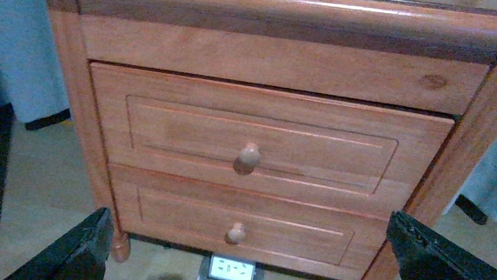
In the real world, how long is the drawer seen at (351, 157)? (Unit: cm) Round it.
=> Approximately 37 centimeters.
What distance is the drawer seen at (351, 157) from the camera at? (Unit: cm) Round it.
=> Approximately 37 centimeters.
